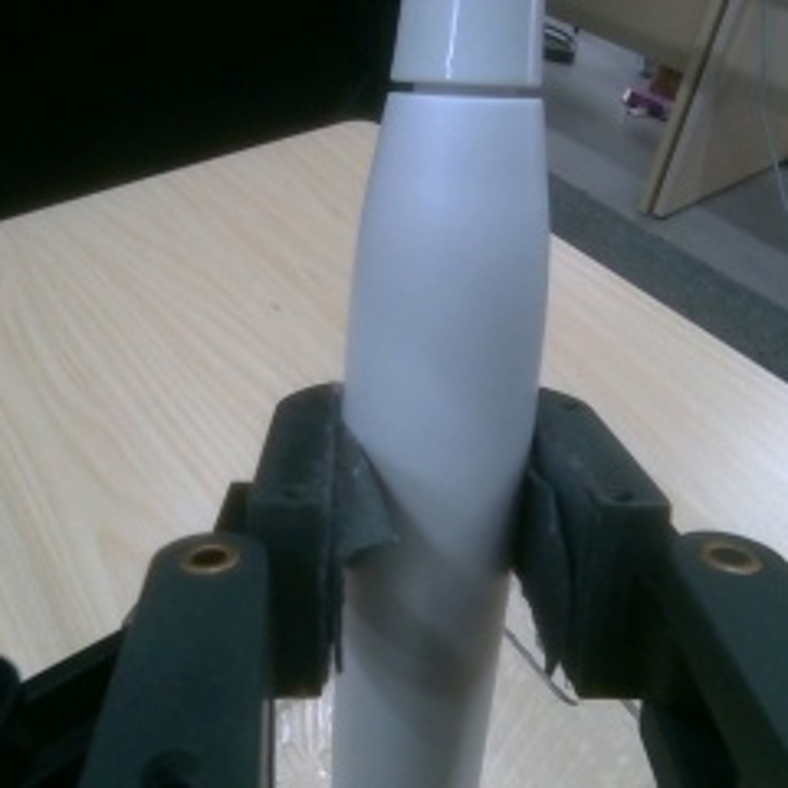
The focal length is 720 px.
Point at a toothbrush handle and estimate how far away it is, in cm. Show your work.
Location: (448, 346)
Edges: (347, 387), (536, 401)
Size in the image = sqrt((536 - 347)**2 + (401 - 387)**2) = 190 px
Actual size ~ 2.4 cm
Distance from the camera = focal length * actual size / size in the image = 720 * 2.4 / 190 = 9.1 cm
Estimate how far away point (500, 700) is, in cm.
27.9
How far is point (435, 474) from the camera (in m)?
0.087
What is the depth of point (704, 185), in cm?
174.4
